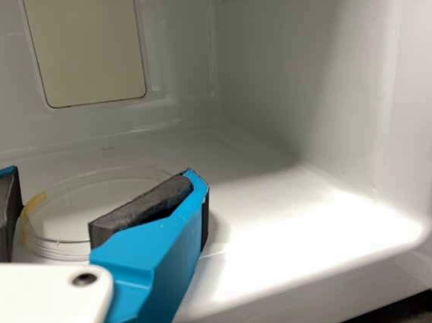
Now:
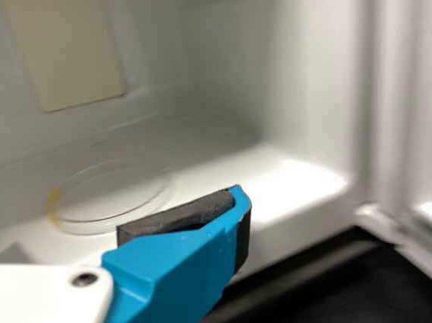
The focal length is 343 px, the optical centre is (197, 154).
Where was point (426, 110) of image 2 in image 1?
out of view
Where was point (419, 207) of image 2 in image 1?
out of view
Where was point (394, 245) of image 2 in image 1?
out of view
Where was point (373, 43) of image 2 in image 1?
out of view
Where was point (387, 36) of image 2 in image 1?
out of view
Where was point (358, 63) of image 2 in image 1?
out of view
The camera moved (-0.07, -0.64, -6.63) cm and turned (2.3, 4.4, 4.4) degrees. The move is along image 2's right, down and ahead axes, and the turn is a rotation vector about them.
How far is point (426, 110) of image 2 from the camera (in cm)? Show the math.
Same point in image 1: out of view, so can't triangulate
Depth ≈ 17.5 cm
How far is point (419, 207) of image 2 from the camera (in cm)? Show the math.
Same point in image 1: out of view, so can't triangulate
Depth ≈ 19.4 cm
